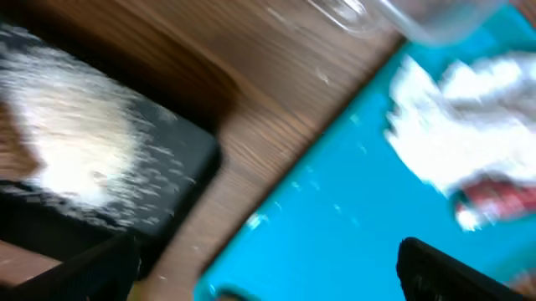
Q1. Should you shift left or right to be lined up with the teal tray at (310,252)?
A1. Right

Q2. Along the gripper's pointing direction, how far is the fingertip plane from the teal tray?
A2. 0.154 metres

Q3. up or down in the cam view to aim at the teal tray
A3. Down

